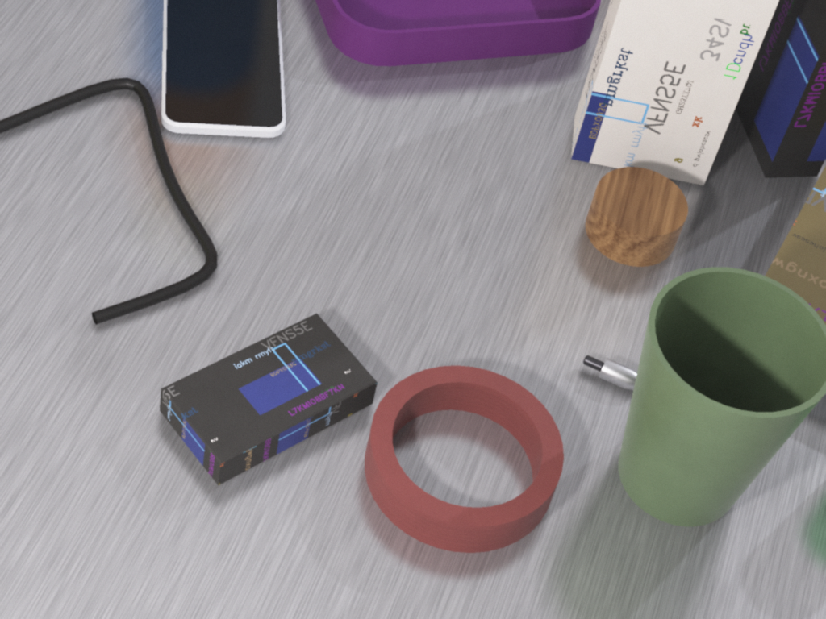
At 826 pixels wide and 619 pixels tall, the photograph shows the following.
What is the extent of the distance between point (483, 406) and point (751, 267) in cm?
20.7

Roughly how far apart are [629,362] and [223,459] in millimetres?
239

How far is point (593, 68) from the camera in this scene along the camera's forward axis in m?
0.980

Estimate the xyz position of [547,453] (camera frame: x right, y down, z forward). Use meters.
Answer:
(0.067, 0.072, 0.830)

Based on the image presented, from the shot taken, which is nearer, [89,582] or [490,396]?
[89,582]

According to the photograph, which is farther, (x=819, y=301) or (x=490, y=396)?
(x=819, y=301)

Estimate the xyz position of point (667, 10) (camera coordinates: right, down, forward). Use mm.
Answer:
(140, -164, 912)

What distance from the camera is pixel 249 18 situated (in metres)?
1.031

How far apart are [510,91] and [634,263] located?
152 mm

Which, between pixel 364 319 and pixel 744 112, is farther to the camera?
pixel 744 112

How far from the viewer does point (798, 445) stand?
2.916ft

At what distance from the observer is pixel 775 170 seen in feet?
3.332

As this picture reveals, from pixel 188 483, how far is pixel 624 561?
0.718 ft

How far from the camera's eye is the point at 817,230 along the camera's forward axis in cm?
95.6

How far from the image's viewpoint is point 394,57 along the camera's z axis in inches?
40.52

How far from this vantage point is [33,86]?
97.5 cm

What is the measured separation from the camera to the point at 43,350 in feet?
2.801
